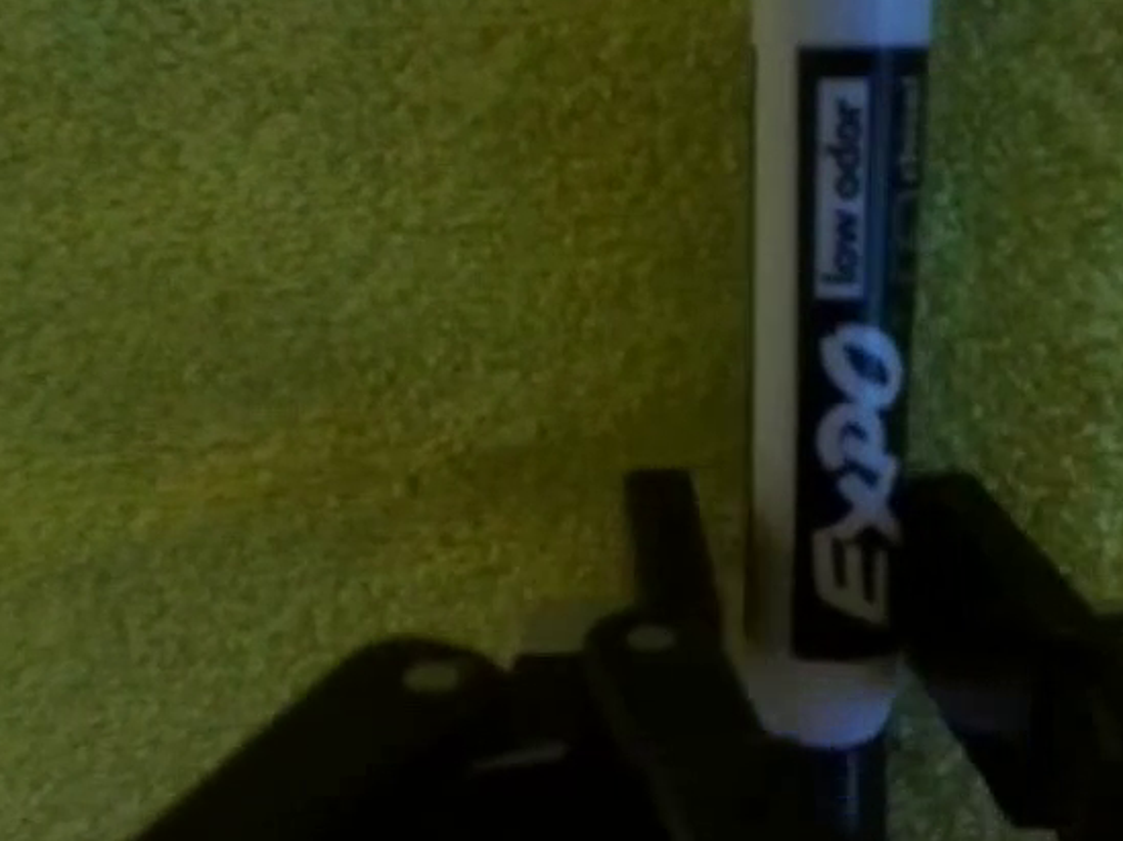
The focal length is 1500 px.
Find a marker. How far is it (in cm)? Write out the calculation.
Position in the image: (843, 213)
Endpoints: (751, 355), (906, 362)
Span in pixels = sqrt((906 - 751)^2 + (362 - 355)^2) = 155 px
Physical span: about 1.6 cm
Depth = focal length * physical span / span in pixels = 1500 * 1.6 / 155 = 15.5 cm
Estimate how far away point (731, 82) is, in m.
0.170
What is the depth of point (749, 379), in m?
0.166
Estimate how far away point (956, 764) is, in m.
0.177
